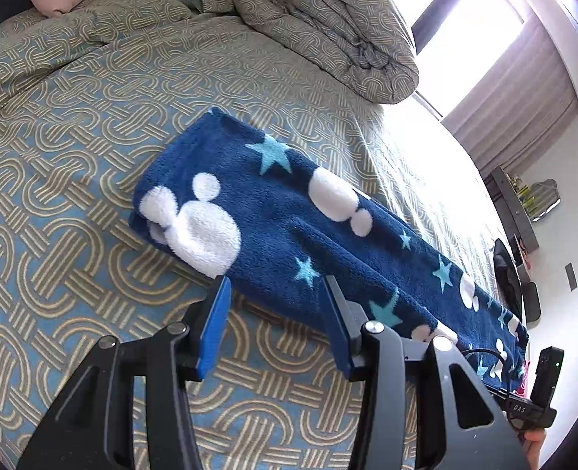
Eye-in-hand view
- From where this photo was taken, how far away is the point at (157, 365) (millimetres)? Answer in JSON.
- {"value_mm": 58}
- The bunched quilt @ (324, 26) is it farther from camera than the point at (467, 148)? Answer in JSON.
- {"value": false}
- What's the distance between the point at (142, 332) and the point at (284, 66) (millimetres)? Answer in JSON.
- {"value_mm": 562}
